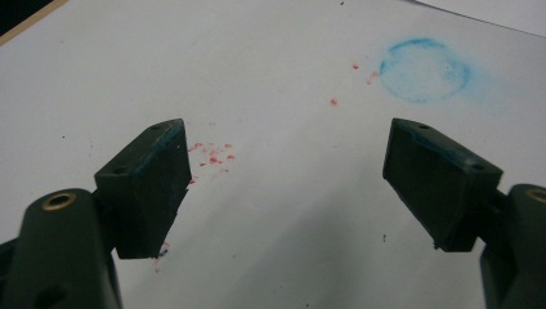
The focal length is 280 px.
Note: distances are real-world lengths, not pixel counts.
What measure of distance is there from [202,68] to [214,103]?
0.126ft

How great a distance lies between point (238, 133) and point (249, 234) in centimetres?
6.2

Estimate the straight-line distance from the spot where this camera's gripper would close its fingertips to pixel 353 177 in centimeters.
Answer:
4.8

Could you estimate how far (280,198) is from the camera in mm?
141

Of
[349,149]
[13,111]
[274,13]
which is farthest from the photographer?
[13,111]

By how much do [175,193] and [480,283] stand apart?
0.384ft

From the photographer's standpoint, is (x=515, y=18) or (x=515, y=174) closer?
(x=515, y=174)

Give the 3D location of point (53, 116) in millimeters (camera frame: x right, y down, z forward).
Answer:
(-179, -31, 225)

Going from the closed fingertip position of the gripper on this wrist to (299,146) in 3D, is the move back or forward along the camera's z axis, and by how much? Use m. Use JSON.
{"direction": "forward", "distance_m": 0.046}

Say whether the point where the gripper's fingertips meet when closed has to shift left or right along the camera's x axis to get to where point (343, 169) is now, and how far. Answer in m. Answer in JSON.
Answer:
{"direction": "right", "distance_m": 0.030}

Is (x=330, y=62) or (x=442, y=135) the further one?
(x=330, y=62)

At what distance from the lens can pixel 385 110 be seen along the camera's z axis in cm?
15.1

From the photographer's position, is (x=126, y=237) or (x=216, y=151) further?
(x=216, y=151)

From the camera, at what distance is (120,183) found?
0.071 meters

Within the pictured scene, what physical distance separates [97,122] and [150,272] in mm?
127

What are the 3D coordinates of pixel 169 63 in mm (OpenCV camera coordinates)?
(-82, -72, 221)

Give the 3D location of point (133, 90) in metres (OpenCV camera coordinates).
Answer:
(-0.108, -0.050, 0.215)

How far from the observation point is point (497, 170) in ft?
0.232

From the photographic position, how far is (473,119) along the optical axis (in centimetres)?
13.6

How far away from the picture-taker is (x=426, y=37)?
0.168 meters

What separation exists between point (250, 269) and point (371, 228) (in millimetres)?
58

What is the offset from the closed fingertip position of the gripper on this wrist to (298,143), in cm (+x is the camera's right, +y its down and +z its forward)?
(0.9, -0.2, 4.7)

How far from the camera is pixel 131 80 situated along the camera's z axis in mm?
222

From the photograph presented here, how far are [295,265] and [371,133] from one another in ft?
0.252

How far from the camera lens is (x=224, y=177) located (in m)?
0.156

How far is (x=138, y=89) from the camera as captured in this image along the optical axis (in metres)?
0.215

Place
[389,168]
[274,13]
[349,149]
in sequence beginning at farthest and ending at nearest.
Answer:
[274,13] > [349,149] > [389,168]
